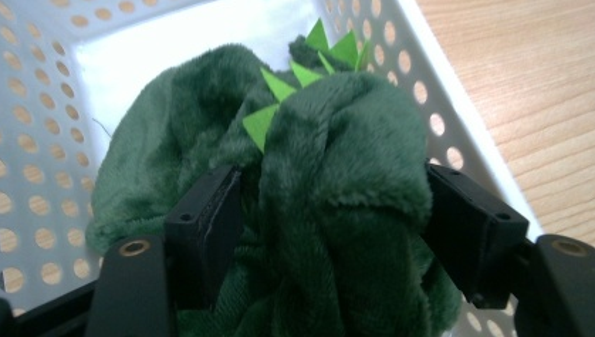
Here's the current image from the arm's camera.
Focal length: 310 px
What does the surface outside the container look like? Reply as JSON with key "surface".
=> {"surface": "light wood grain"}
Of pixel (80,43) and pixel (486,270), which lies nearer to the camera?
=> Pixel (486,270).
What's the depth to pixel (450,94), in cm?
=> Approx. 10.3 cm.
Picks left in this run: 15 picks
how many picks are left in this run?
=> There are 15 picks left in this run.
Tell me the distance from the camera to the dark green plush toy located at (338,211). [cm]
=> Approx. 8.0 cm.
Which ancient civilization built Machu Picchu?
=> Machu Picchu was built by the Inca in the 15th century.
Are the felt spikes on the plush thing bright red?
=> No, they're bright green.
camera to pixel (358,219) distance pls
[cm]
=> Approx. 8.1 cm.
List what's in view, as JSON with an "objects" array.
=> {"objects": ["dark green plush item with spikes", "white perforated basket", "black gripper fingers", "wood-grain surface"]}
